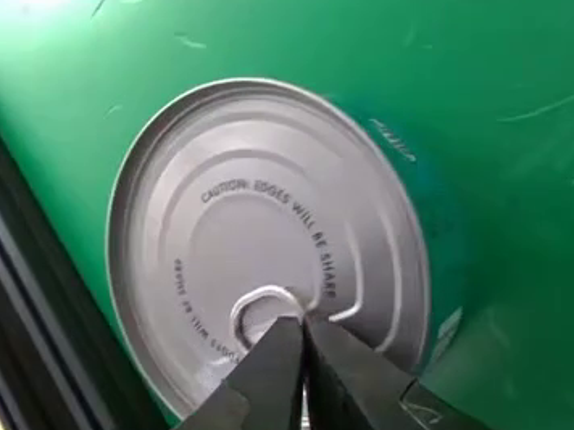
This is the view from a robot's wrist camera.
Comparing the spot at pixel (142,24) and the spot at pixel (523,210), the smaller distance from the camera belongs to the spot at pixel (523,210).
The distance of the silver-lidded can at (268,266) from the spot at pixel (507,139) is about 5.7 centimeters.
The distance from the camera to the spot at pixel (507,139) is 11.3 centimeters.
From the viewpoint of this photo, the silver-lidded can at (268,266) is 11.3 centimeters away.
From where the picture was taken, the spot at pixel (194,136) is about 12.0 centimeters away.
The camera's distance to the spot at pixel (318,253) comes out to 10.8 centimeters.
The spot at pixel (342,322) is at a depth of 10.6 centimeters.
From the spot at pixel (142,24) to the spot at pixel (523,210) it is 12.2 centimeters.
